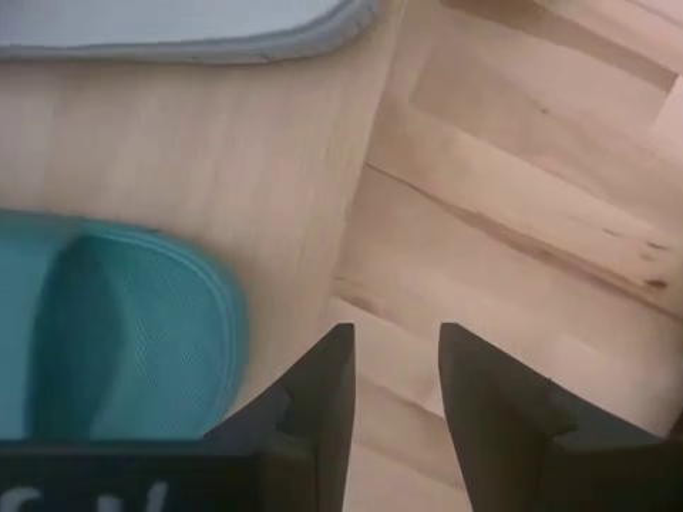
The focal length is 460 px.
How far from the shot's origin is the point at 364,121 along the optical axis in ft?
0.544

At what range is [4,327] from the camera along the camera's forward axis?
12.9cm

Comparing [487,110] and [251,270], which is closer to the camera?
[251,270]

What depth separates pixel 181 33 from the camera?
14.2 cm

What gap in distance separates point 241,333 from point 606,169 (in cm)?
26.2

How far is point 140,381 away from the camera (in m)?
0.161

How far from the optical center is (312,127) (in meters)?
0.168

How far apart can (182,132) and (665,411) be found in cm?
35.4

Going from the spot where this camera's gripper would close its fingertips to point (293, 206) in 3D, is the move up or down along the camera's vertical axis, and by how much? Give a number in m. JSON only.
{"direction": "up", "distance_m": 0.037}

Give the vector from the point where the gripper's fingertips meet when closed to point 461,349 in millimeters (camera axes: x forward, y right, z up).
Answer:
(-20, 9, 1)

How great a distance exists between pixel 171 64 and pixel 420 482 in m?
0.312

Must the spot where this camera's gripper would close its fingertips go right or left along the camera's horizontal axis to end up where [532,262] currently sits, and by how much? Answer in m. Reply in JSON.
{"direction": "right", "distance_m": 0.115}

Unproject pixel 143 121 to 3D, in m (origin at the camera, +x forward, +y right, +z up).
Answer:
(0.172, -0.073, 0.050)

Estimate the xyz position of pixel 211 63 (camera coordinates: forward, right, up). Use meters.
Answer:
(0.164, -0.046, 0.068)

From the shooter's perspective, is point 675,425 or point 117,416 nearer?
point 117,416

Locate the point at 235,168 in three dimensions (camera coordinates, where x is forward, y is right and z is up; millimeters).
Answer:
(172, -39, 32)

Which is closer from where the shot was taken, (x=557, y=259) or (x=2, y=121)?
(x=2, y=121)

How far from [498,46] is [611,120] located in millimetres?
88

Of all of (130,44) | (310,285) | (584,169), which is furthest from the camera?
(584,169)

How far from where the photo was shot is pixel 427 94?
0.985 feet

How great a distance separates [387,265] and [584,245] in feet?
0.436

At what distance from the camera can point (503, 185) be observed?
30.3 centimetres

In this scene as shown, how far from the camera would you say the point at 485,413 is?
76 millimetres

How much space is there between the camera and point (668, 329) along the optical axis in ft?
0.997

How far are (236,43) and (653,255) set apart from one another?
0.296 meters

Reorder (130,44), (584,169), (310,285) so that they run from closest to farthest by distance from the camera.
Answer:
(130,44) < (310,285) < (584,169)

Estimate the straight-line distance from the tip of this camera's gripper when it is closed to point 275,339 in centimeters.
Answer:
8.2
